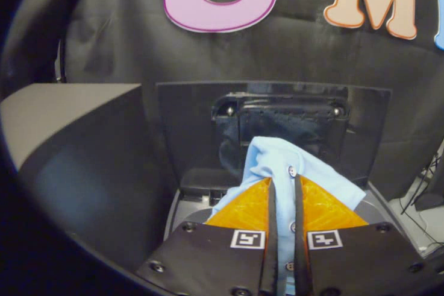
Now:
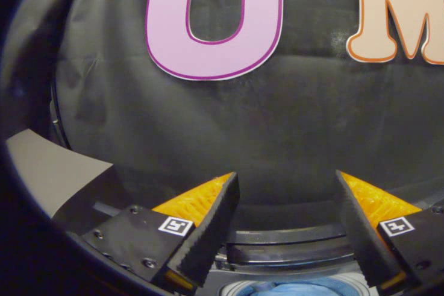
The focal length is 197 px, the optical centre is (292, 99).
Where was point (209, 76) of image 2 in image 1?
[215, 29]
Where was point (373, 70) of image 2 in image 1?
[344, 34]
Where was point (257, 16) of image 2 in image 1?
out of view
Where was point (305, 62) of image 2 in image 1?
[291, 23]
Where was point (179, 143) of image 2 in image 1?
[181, 86]
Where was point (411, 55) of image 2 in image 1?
[376, 26]
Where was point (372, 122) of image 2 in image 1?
[340, 75]
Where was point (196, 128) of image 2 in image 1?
[198, 72]
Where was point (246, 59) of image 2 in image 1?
[247, 18]
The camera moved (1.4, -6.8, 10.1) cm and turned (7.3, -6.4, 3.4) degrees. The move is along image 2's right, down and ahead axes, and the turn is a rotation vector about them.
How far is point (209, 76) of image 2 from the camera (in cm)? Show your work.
In image 1: (215, 29)
Lens distortion: too large to triangulate
Estimated depth ~ 31.6 cm
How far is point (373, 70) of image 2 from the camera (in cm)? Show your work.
In image 1: (344, 34)
Lens distortion: too large to triangulate
Estimated depth ~ 33.6 cm
